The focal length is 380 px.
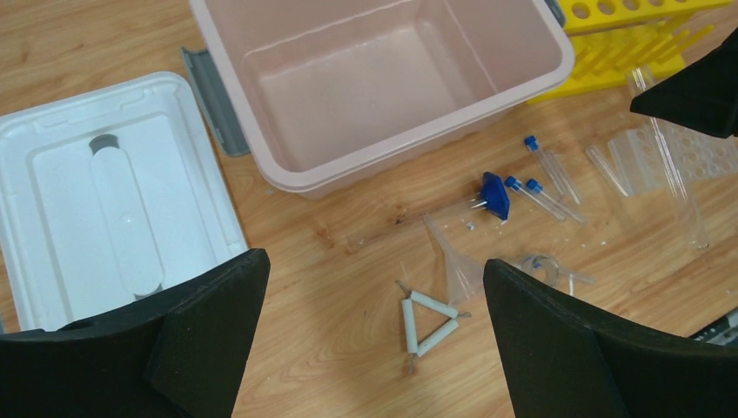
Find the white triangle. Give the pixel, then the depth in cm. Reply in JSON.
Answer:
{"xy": [428, 325], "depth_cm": 40.8}

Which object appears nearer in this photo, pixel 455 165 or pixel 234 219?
pixel 234 219

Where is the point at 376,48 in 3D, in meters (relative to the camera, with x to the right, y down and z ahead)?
(0.001, -0.208, 0.473)

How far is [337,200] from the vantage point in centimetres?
42.9

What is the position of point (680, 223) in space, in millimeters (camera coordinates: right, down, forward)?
(381, 13, 464)

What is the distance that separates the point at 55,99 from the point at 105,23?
0.358 feet

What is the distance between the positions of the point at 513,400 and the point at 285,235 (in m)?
0.335

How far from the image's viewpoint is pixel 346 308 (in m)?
0.404

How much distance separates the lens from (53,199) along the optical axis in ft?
1.303

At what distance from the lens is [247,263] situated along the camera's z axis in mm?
127

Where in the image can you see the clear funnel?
(457,256)

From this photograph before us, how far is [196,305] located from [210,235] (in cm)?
33.7

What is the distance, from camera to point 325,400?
1.256 ft

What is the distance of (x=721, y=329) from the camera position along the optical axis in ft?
1.447

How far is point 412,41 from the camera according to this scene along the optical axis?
0.481 metres

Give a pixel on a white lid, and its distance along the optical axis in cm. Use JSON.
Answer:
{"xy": [113, 226], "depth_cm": 39.7}

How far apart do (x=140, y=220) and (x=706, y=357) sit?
460 mm

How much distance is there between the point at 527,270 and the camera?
0.355m

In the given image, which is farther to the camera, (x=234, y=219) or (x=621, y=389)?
(x=234, y=219)
